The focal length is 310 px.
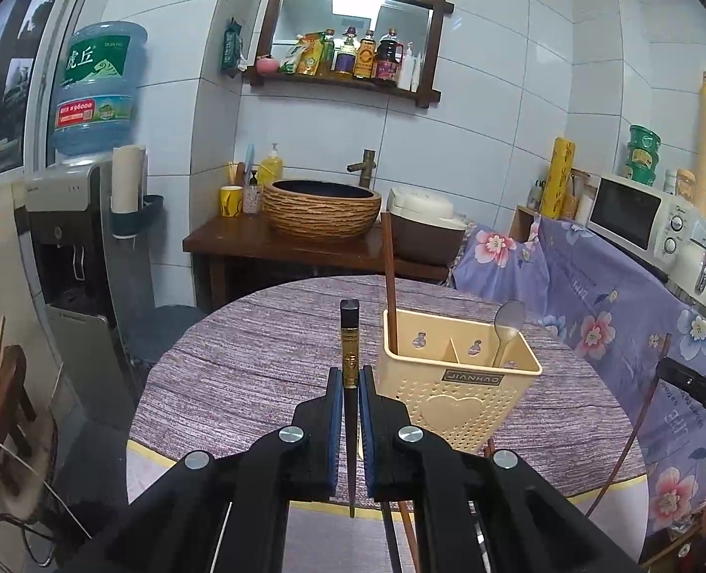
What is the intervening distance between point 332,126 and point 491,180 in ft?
2.385

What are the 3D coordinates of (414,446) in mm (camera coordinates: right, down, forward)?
(16, 41, 70)

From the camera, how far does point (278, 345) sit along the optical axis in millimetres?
440

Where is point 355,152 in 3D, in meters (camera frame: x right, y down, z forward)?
(0.010, -0.538, 1.144)

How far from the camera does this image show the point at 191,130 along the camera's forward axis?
701mm

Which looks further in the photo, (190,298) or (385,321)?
(190,298)

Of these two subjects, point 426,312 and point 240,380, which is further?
point 426,312

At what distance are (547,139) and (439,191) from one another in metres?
0.643

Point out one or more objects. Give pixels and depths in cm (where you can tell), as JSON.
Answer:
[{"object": "water dispenser", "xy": [76, 223]}, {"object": "spoon", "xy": [506, 327], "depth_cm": 26.6}, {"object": "basin", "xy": [319, 208], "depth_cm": 80.9}, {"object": "cream utensil holder", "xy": [454, 392], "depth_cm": 23.1}, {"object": "gold band", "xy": [350, 351]}]

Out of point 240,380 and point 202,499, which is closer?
point 202,499

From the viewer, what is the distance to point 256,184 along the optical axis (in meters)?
1.049

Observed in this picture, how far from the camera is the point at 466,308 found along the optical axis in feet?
2.098

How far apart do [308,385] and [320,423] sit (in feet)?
1.017

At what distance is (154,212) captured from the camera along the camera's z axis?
694 mm

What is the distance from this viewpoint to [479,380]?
0.221 m

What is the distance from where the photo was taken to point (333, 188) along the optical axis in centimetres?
108.9

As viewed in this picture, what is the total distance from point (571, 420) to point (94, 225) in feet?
3.467

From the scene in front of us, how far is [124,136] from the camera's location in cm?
61.3
